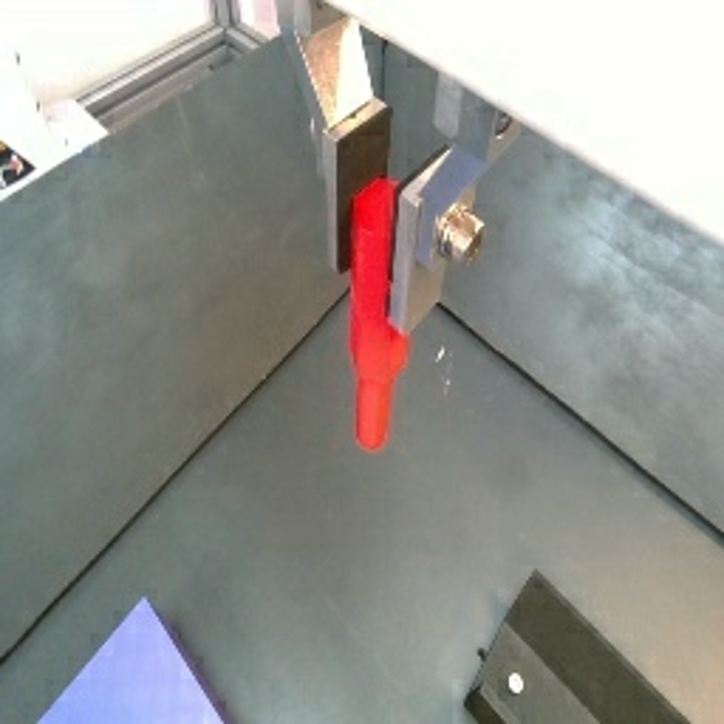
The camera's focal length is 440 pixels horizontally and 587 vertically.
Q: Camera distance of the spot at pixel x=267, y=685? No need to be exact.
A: approximately 33 centimeters
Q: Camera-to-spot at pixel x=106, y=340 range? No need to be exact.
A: approximately 36 centimeters
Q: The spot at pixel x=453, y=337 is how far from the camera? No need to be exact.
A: approximately 48 centimeters
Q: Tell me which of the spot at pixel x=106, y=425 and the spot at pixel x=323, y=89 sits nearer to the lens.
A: the spot at pixel x=323, y=89
